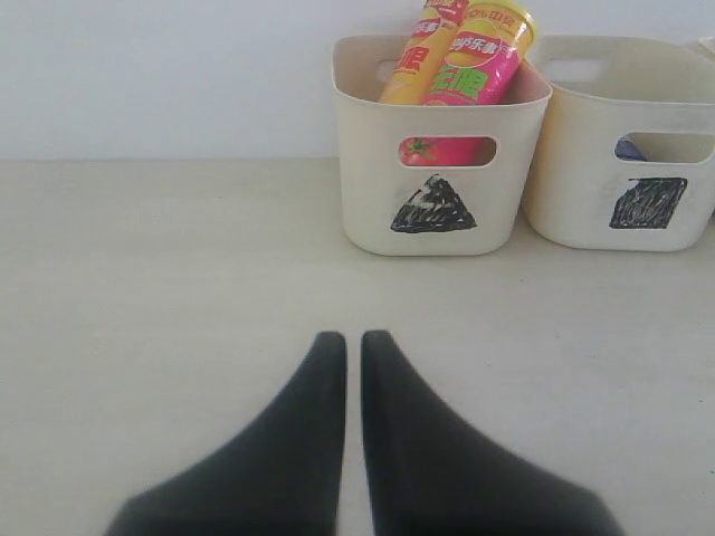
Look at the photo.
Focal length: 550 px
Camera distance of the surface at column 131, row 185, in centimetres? About 61.2 centimetres
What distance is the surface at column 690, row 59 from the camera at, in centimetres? About 56.0 centimetres
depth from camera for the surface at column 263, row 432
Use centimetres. About 7.3 centimetres
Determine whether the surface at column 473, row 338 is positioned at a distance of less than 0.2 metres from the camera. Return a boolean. False
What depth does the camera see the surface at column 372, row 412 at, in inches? About 3.3 inches
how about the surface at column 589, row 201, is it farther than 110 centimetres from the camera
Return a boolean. False
